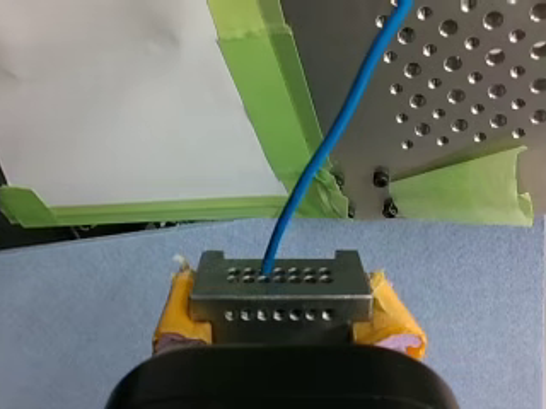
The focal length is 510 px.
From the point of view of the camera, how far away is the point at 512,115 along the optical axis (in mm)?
286

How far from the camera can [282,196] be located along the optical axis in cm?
39.3

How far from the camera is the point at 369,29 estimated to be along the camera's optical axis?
27.0 cm

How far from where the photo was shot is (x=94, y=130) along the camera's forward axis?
1.268 ft

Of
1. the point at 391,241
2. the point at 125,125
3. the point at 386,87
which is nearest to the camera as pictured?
the point at 386,87

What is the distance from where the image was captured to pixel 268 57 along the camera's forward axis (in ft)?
0.972

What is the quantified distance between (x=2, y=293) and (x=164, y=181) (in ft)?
0.799

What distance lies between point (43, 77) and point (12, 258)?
212 millimetres

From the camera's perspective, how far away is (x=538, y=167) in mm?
308

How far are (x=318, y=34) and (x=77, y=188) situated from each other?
271 millimetres

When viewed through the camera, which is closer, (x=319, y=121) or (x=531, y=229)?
(x=319, y=121)

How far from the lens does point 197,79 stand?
32.2 centimetres

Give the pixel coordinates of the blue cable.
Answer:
[333,135]

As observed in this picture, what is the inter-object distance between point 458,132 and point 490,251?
5.67 inches

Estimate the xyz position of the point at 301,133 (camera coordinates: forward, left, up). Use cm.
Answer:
(33.4, -1.8, 4.6)

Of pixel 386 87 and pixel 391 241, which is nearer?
pixel 386 87

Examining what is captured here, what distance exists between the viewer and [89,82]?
351mm

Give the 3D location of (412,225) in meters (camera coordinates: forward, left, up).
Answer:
(0.404, -0.109, -0.017)
